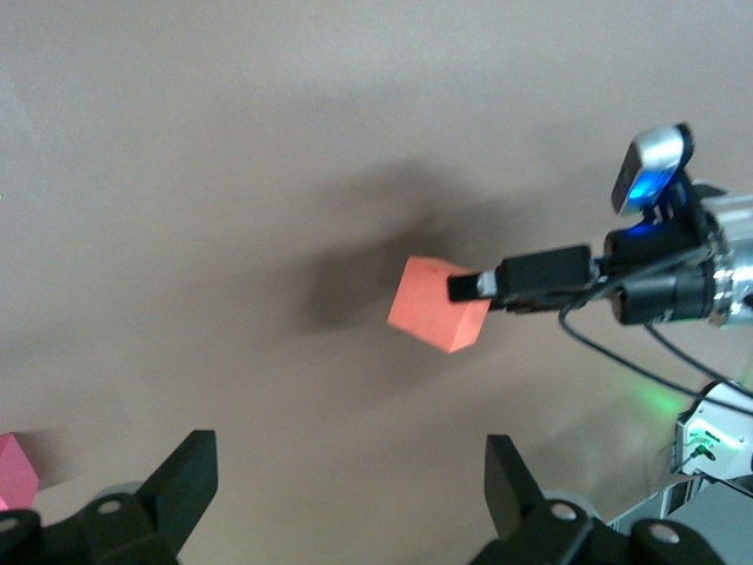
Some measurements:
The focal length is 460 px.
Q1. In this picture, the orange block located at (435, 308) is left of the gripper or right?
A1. right

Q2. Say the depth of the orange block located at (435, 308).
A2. 38.3 centimeters

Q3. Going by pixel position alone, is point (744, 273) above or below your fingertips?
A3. above

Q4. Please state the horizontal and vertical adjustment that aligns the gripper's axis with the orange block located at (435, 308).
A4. right 5.6 centimeters and up 2.5 centimeters

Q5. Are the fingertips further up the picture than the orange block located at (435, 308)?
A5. no

